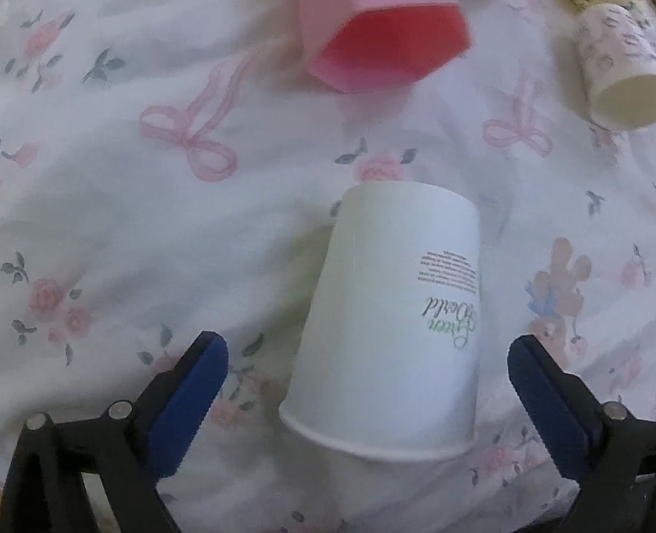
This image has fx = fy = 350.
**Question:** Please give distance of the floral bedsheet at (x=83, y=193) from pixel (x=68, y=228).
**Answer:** 0.6 inches

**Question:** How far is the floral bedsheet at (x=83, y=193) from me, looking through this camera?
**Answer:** 4.6 inches

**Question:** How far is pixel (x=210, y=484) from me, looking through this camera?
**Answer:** 5.0 inches

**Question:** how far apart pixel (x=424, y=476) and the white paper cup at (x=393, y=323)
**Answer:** 4.2 inches

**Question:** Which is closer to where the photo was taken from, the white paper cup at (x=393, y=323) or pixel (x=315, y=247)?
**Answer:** The white paper cup at (x=393, y=323)

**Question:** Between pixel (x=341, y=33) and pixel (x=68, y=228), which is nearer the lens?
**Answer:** Pixel (x=341, y=33)

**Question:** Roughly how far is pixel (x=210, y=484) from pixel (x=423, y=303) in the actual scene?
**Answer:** 4.9 inches

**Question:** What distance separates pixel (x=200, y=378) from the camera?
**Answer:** 3.8 inches

